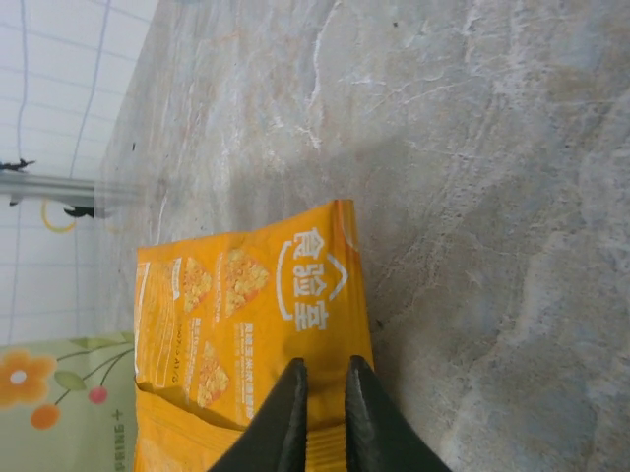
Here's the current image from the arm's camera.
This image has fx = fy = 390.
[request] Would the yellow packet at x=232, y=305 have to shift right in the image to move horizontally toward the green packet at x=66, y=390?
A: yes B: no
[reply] B
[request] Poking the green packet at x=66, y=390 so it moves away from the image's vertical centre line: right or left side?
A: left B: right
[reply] B
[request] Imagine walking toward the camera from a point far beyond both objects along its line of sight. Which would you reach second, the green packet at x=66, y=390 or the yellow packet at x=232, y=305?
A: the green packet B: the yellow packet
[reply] B
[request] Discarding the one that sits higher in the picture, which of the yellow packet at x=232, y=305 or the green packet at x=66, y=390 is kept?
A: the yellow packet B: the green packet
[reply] B
